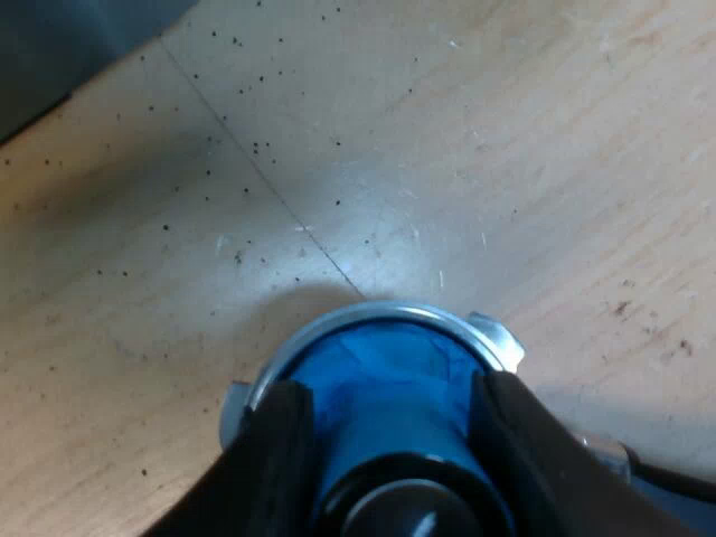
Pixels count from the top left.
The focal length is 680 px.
depth order the spot at column 207, row 349 vs the metal holder at column 336, row 323 - farther	spot at column 207, row 349
farther object (the spot at column 556, row 452 | the spot at column 667, row 115)	spot at column 667, row 115
the wooden table at column 446, row 134 distance to camera (centimetres)	15.6
